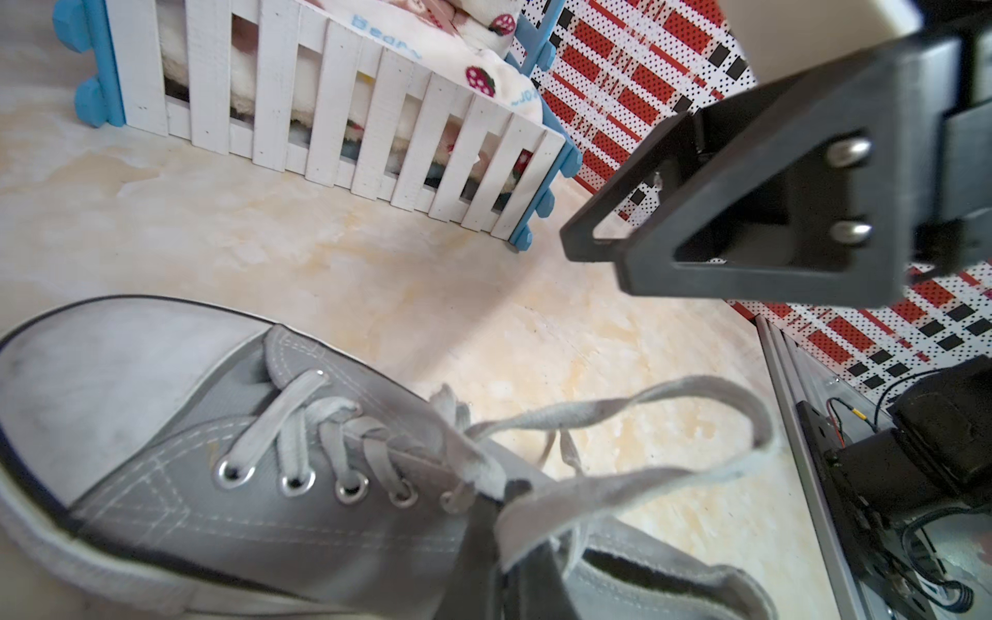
Operator: Could you estimate how far the grey canvas shoe seen at [225, 472] is from the fingertips of the gripper (centimeters)? A rough figure will do. Tell me briefly.
Robot: Straight-line range from the fingertips to the grey canvas shoe seen at [225, 472]: 8 centimeters.
